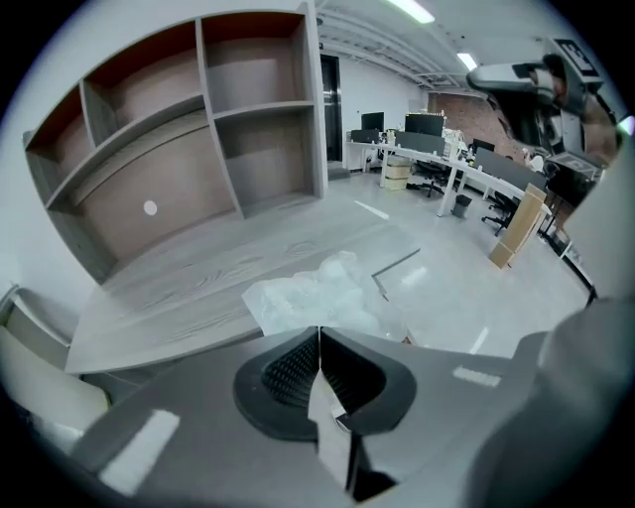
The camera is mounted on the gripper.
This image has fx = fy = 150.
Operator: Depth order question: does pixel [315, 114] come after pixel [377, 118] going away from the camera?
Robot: no
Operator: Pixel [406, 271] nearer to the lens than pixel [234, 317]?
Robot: no
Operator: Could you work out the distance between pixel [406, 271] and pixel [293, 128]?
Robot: approx. 116.4 cm
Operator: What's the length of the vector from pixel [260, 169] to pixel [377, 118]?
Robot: approx. 282.1 cm
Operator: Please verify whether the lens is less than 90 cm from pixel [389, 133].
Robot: no
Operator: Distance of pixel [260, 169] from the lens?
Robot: approx. 43.1 cm
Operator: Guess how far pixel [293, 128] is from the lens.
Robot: approx. 39.3 cm
